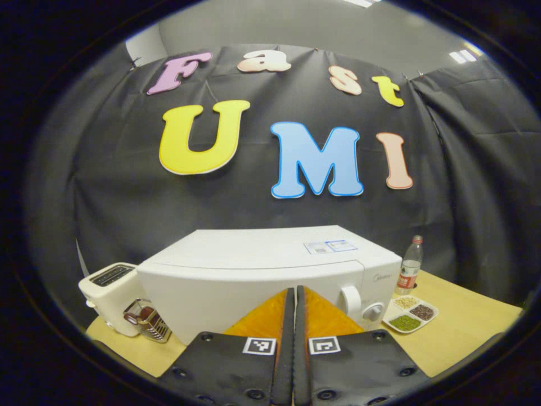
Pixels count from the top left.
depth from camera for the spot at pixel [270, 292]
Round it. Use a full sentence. The camera is separated from the spot at pixel [270, 292] by 8in.
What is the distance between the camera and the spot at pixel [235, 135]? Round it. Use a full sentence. Judging by eye, the spot at pixel [235, 135] is 24in from the camera.
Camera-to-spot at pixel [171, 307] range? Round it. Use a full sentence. The estimated depth of the spot at pixel [171, 307] from the camera is 8in.
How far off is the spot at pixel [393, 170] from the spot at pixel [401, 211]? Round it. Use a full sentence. The spot at pixel [393, 170] lies at a distance from the spot at pixel [401, 211] of about 9in.
